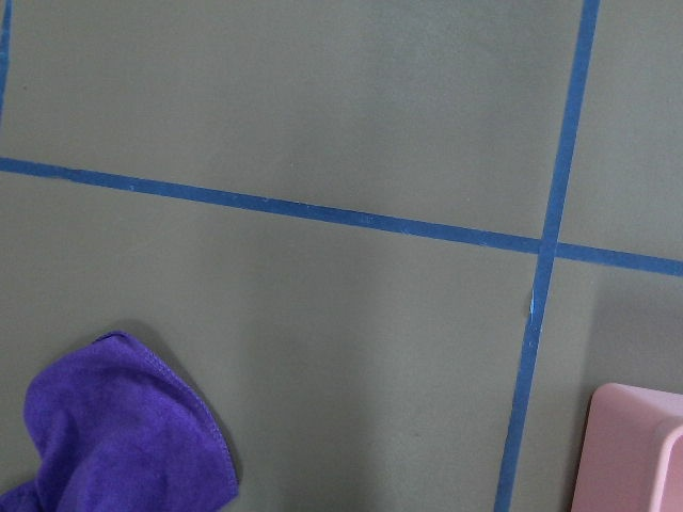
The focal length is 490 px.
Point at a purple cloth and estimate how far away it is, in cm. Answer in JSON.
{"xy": [126, 440], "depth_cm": 32.2}
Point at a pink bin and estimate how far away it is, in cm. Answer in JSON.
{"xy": [632, 458], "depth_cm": 25.0}
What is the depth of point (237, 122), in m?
0.341
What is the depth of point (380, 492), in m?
0.338
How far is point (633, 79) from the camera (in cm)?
31.5
